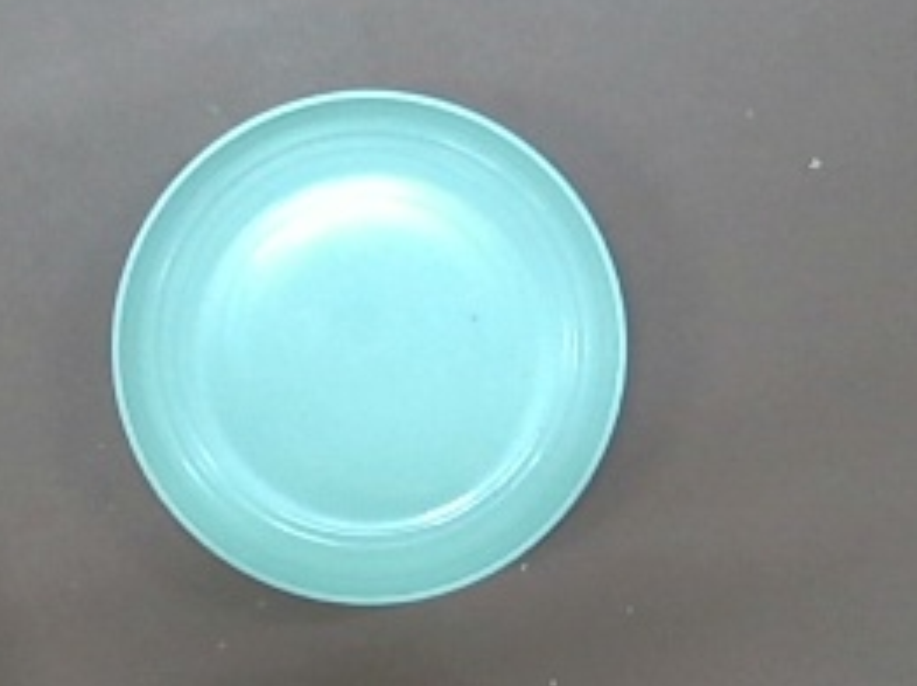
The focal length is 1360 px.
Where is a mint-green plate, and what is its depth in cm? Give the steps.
Pixel: (369, 302)
Opposite edges: (113, 348), (624, 348)
Size in the image = 624 − 113 = 511 px
Physical size ≈ 19.8 cm
Distance = focal length × physical size / size in the image = 1360 × 19.8 / 511 = 52.7 cm
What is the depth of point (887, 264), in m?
0.54
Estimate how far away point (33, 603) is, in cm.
57.1
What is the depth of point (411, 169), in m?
0.53
